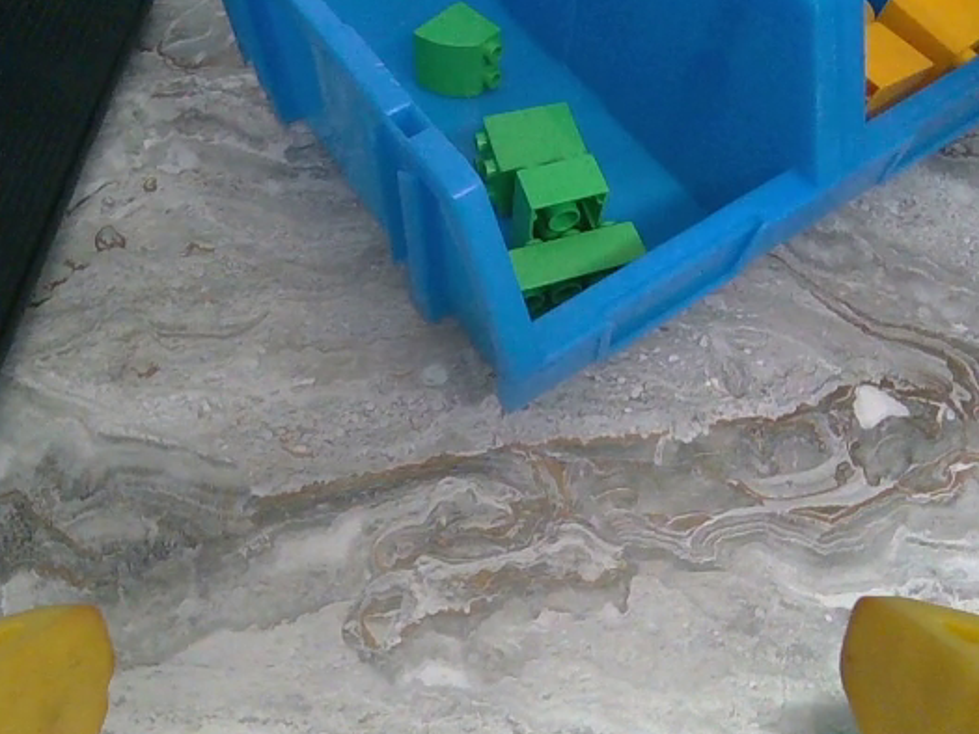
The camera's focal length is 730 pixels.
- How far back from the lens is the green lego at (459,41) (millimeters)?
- About 341 millimeters.
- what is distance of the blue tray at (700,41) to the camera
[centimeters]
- 29.3 centimeters.
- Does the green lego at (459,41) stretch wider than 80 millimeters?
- no
